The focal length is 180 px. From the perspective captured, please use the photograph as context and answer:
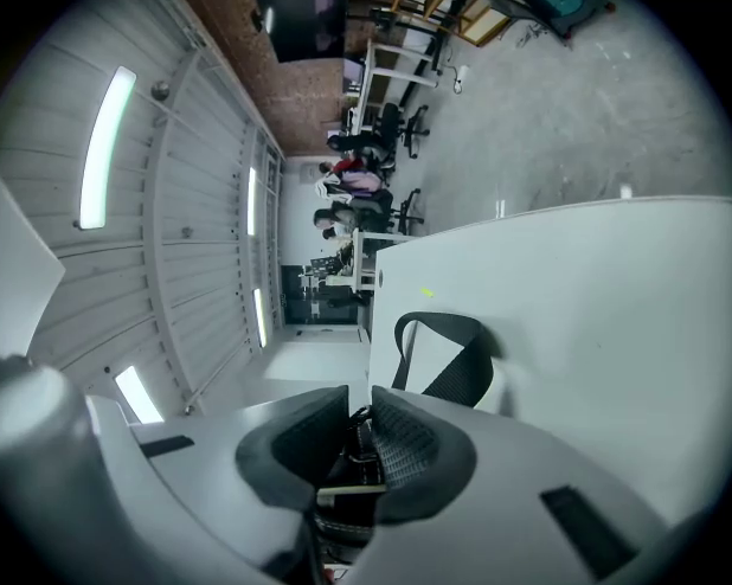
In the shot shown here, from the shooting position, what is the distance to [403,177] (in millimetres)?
2364

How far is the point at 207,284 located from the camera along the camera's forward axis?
209.5 centimetres

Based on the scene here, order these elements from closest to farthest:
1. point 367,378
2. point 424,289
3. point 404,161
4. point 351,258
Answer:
point 424,289 < point 351,258 < point 404,161 < point 367,378

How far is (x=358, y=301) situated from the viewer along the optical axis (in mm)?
3380

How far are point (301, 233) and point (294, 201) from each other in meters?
0.818

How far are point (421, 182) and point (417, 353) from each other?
2.124 m

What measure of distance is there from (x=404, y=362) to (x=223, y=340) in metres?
3.273

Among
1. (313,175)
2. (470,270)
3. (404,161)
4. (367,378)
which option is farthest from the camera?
(313,175)

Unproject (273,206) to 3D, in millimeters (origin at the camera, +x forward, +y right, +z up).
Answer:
(3882, -2229, 2100)

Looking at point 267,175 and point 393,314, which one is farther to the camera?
point 267,175

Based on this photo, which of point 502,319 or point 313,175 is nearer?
point 502,319

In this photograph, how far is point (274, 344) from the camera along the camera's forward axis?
3.969 metres

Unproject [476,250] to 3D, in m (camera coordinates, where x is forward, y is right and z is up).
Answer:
(0.156, 0.105, 0.041)

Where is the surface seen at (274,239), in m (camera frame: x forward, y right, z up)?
(4.085, -2.243, 1.314)

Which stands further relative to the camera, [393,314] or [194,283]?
[194,283]

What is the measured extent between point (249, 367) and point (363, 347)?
2.497 meters

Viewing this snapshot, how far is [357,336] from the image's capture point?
4562mm

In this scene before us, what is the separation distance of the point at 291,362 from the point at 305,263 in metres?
2.385

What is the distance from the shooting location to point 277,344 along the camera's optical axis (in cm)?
397.9

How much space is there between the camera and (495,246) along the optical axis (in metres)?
0.133

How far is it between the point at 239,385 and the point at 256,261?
2576mm

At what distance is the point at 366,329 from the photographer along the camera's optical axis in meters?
4.875

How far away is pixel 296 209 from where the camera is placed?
406.2 cm
